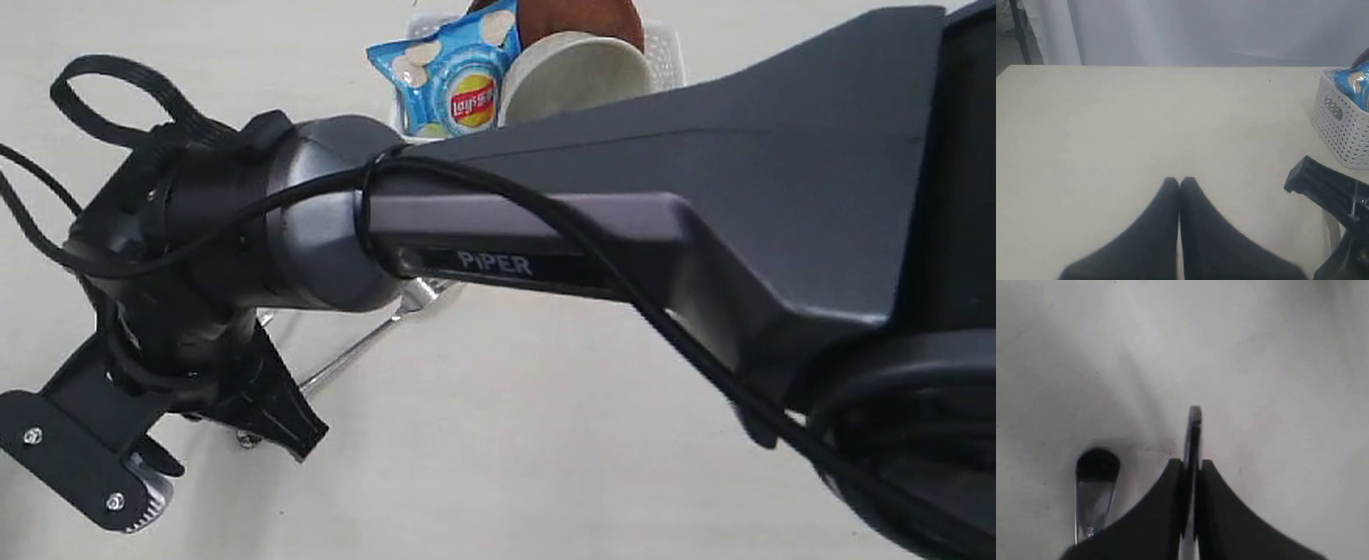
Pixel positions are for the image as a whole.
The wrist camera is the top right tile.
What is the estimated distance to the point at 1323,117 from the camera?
0.46 meters

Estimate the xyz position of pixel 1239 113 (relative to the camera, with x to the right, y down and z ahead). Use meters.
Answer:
(0.108, -0.025, 0.528)

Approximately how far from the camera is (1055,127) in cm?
48.2

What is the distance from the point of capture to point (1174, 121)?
0.50 m

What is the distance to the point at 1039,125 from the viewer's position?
48.6 cm

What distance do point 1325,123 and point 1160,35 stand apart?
18.84 inches

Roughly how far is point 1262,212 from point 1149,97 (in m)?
0.33

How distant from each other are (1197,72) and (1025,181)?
435 millimetres

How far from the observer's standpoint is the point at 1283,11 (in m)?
0.74

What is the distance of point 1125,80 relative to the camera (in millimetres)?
635

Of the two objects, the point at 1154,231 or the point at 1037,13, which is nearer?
the point at 1154,231

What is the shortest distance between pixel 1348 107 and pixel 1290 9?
0.44 meters

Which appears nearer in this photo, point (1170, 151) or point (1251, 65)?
point (1170, 151)

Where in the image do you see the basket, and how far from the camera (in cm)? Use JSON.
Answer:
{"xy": [1342, 126], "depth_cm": 41.2}

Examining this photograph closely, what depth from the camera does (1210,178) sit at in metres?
0.39

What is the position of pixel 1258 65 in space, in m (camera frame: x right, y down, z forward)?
(0.222, -0.177, 0.828)

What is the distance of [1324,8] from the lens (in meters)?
0.74

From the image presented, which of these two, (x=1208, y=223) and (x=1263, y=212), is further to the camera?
(x=1263, y=212)
